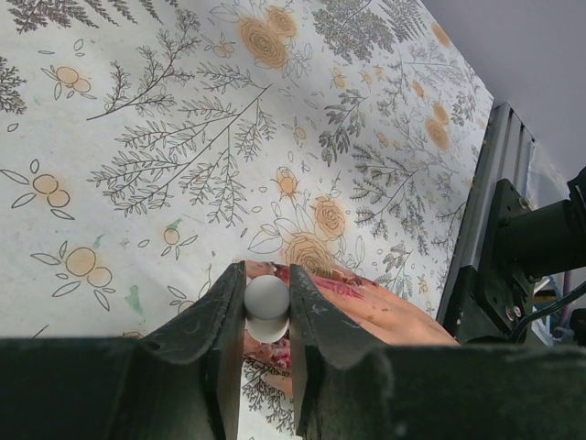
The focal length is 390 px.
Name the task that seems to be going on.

Gripping a small object near a hand

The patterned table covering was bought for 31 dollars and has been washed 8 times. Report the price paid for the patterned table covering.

The patterned table covering cost 31 dollars.

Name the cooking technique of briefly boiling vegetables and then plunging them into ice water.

Blanching

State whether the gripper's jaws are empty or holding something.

Holding something

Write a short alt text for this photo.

Gripper holding a white-topped object over a floral cloth

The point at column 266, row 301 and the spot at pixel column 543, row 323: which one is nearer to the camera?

The point at column 266, row 301.

